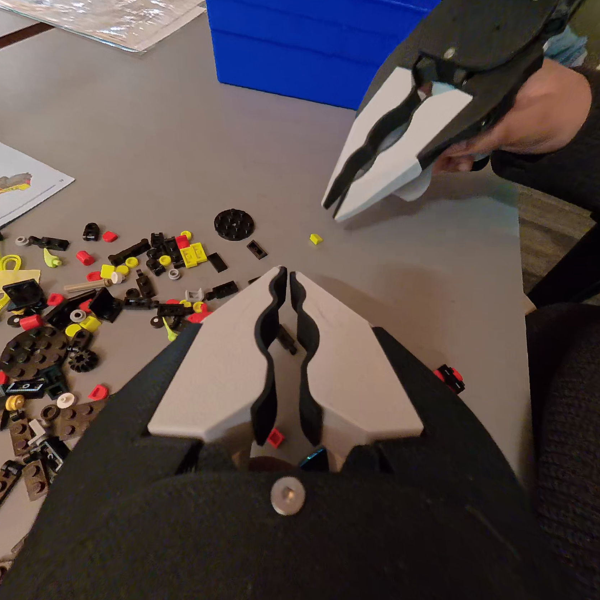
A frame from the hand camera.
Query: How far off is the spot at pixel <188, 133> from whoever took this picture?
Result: about 284 mm
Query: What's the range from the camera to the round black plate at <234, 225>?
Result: about 234 mm
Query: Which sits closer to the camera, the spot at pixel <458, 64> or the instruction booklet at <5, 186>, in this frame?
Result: the spot at pixel <458, 64>
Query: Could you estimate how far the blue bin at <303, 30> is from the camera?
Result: about 289 mm
